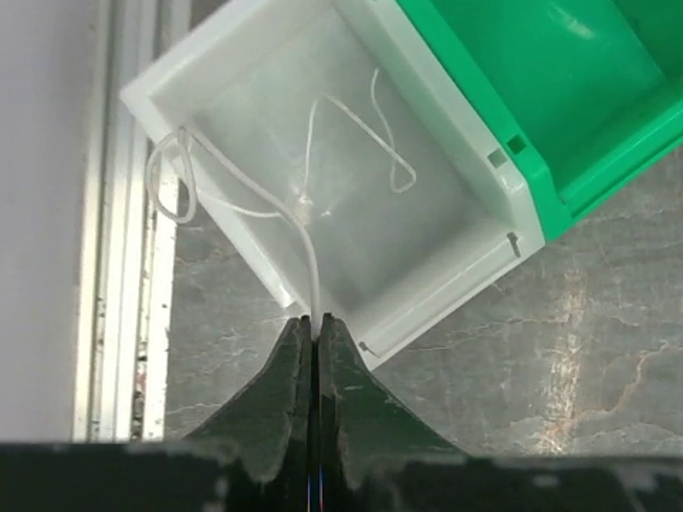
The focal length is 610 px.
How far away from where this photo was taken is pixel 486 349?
0.357 m

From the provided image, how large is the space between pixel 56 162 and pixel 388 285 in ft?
0.685

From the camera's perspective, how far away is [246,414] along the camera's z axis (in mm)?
87

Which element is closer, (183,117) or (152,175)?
(183,117)

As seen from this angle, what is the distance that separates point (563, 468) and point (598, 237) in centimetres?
34.3

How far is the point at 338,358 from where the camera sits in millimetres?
113

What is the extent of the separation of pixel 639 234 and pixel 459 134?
0.484 feet

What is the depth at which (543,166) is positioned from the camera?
0.265 metres

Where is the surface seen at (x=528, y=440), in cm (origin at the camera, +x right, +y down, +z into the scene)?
(11.0, 10.9, 36.3)

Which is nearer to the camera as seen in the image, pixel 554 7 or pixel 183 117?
pixel 183 117

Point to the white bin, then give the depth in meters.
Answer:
(452,282), 0.309 meters

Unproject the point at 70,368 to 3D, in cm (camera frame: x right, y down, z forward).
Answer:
(-17.9, 7.4, 39.8)

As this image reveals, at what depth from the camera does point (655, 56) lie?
1.081ft

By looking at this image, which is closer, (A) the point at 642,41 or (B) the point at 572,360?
(A) the point at 642,41

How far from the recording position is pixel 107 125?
389 mm

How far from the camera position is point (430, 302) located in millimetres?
312

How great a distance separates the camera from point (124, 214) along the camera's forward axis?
1.247 ft

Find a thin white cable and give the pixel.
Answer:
[315,265]

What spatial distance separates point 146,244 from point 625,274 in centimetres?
28.3

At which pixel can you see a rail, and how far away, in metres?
[125, 265], 0.379 metres
